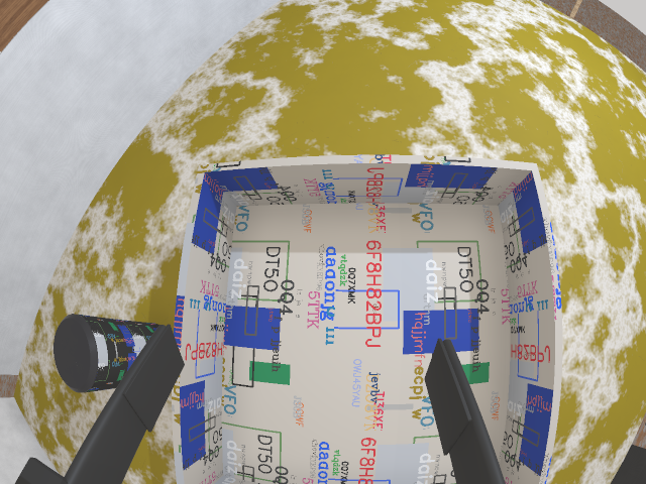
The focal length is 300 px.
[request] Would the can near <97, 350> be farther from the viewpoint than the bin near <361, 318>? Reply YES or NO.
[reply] NO
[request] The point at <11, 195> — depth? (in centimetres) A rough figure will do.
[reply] roughly 26 cm
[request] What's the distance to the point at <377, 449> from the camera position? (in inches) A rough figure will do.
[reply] roughly 9 in
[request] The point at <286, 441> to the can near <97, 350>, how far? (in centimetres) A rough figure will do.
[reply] roughly 19 cm
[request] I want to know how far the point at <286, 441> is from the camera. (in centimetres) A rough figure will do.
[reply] roughly 24 cm
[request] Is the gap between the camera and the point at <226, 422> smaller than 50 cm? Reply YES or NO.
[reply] YES
